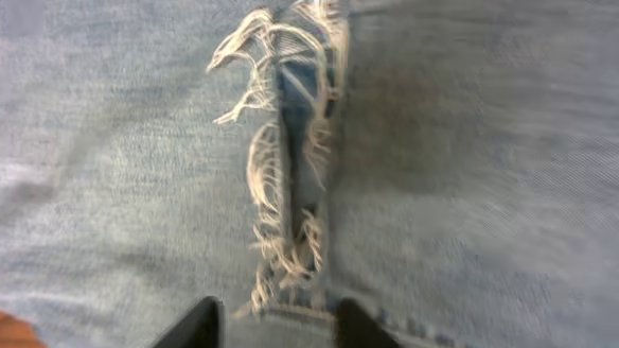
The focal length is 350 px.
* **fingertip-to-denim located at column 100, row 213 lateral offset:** left by 0.098m
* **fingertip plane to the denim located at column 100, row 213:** 0.094m
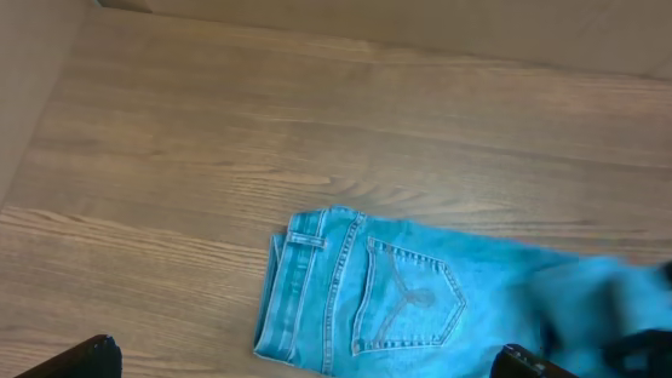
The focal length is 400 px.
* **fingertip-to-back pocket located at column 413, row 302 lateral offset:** right by 0.134m
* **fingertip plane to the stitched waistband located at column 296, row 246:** 0.393m
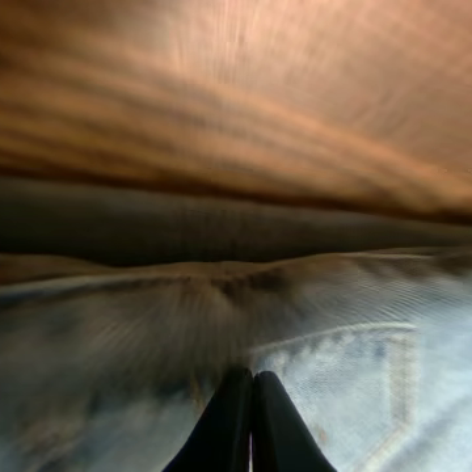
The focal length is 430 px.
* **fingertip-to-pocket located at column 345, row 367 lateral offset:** right by 0.029m
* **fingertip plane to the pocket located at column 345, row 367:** 0.030m
